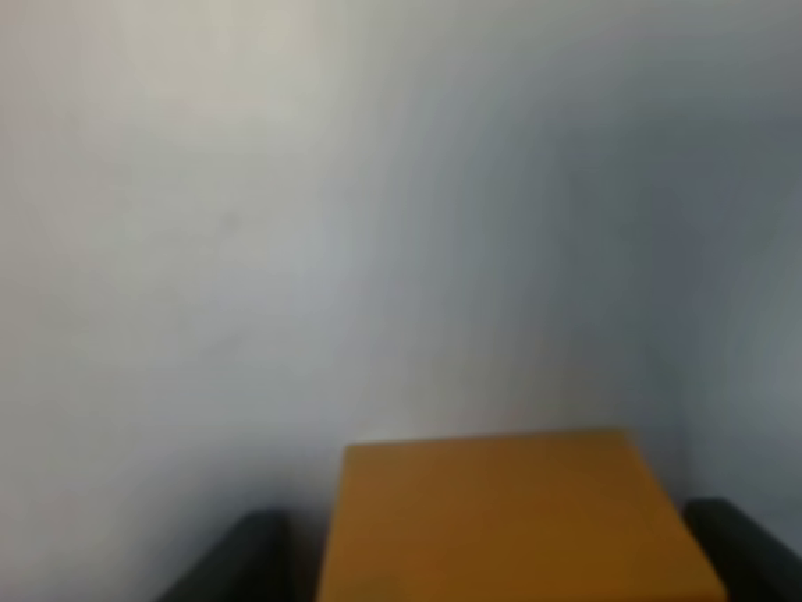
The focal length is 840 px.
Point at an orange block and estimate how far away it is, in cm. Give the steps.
Position in the image: (536, 551)
Edges: (327, 549), (698, 549)
Span in pixels = 698 - 327 = 371 px
Physical span ~ 4.0 cm
Depth = focal length * physical span / span in pixels = 840 * 4.0 / 371 = 9.1 cm
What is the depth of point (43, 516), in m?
0.114
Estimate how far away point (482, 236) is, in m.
0.109
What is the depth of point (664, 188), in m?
0.109
